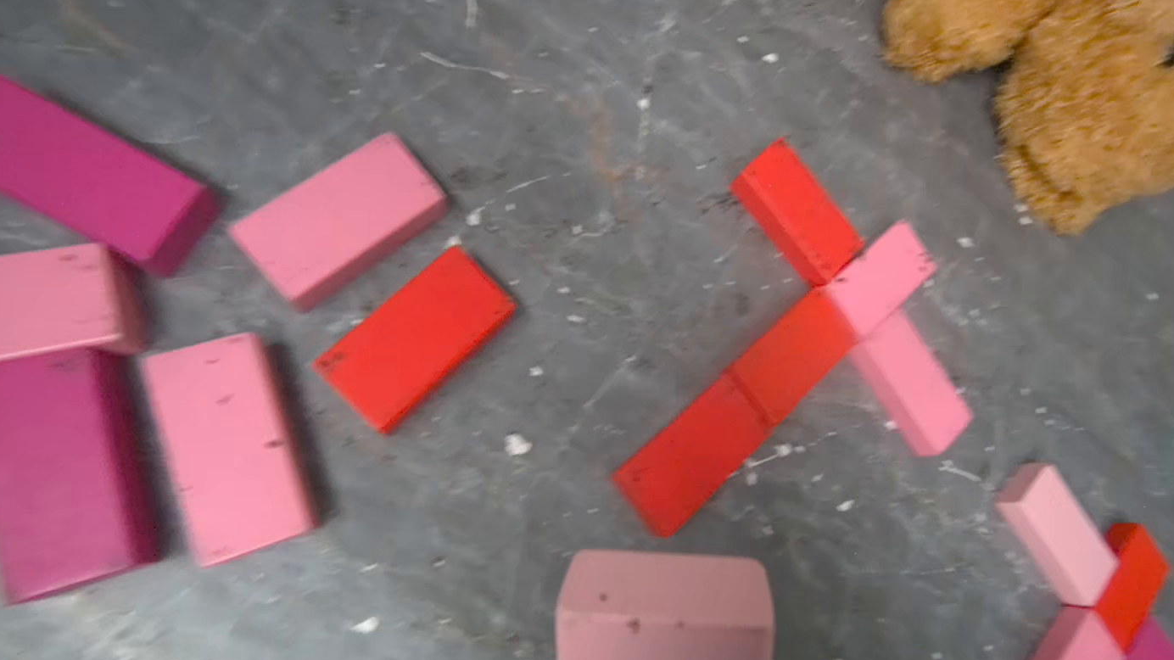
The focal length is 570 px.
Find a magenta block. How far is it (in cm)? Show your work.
Position in the image: (8, 136)
Opposite edges: (49, 216), (97, 126)
Apparent size = √((97 − 49)² + (216 − 126)²) = 102 px
True size ≈ 2.9 cm
Depth = focal length × true size ÷ apparent size = 570 × 2.9 ÷ 102 = 16.2 cm
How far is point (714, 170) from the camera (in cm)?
26.1
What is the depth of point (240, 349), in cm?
17.4
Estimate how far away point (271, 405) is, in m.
0.174
